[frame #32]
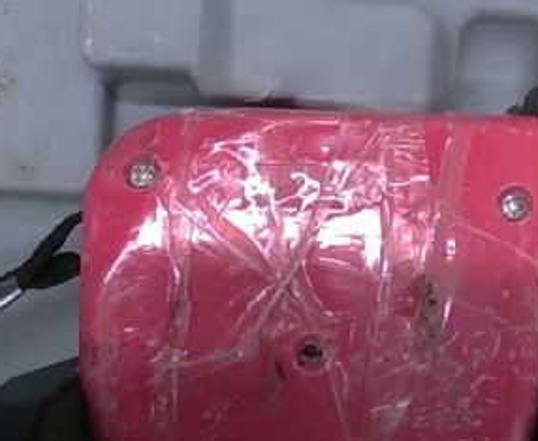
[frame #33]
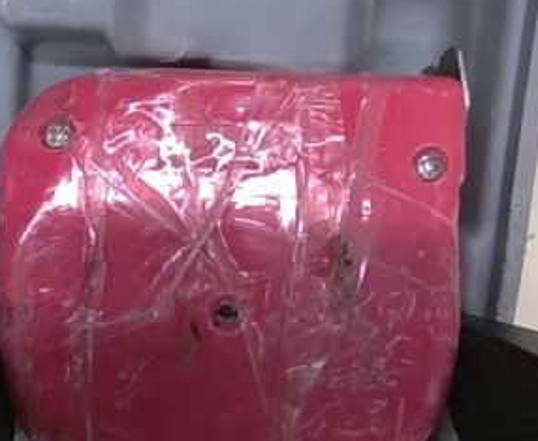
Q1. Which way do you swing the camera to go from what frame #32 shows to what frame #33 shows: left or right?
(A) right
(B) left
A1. (A) right

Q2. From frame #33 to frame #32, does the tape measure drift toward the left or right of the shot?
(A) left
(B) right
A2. (B) right

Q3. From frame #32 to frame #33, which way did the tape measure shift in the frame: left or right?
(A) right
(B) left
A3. (B) left

